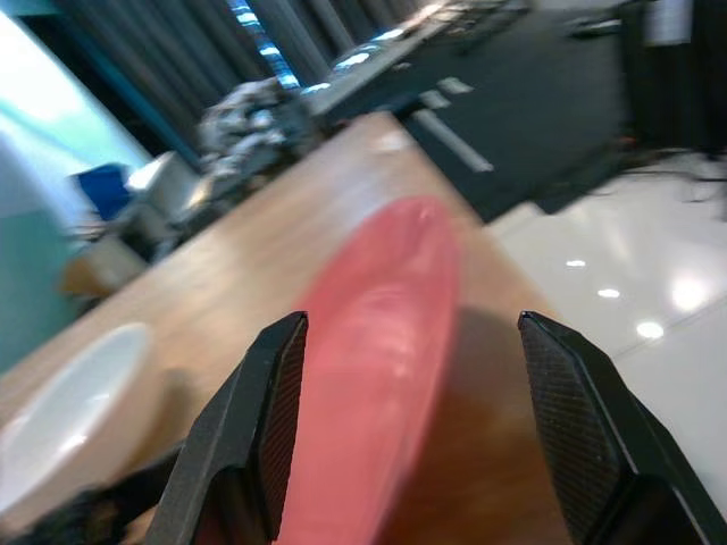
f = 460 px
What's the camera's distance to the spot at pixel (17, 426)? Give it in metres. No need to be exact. Somewhere near 0.35 m.
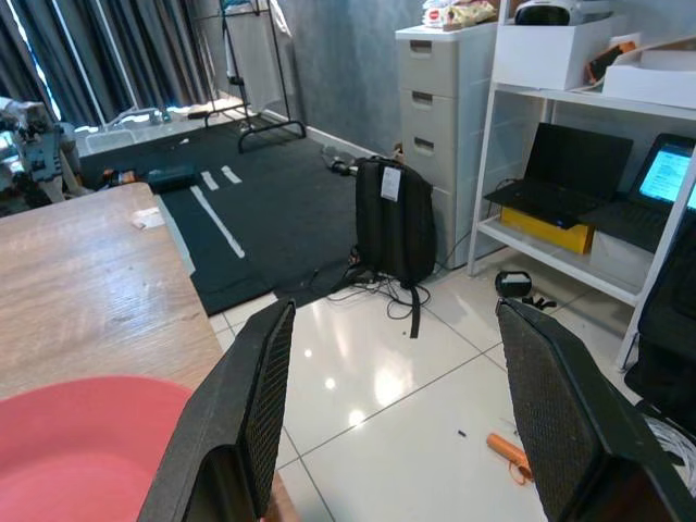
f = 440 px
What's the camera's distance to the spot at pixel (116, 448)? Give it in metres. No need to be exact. Somewhere near 0.21 m.
